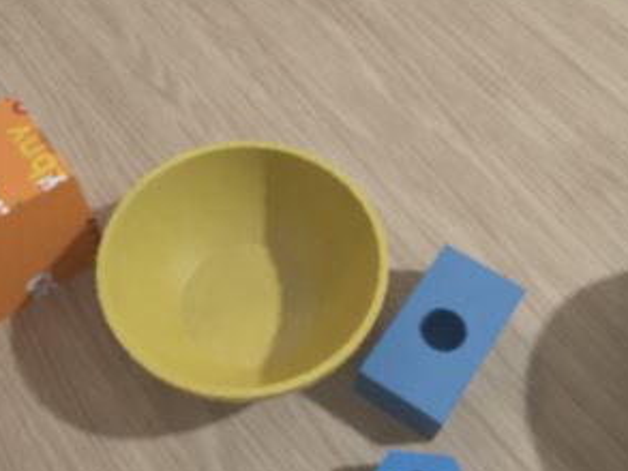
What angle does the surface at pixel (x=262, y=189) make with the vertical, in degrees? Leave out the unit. 27
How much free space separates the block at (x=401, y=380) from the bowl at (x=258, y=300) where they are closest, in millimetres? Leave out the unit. 7
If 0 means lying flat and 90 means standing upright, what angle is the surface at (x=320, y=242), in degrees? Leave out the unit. 50
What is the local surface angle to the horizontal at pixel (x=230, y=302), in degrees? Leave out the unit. 0
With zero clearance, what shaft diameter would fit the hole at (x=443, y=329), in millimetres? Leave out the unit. 18
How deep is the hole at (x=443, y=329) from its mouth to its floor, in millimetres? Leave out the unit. 15
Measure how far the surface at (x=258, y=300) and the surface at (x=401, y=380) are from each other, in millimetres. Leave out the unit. 71
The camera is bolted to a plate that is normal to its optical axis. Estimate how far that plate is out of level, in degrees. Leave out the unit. 30
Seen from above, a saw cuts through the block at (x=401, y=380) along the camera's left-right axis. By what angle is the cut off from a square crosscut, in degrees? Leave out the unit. 32
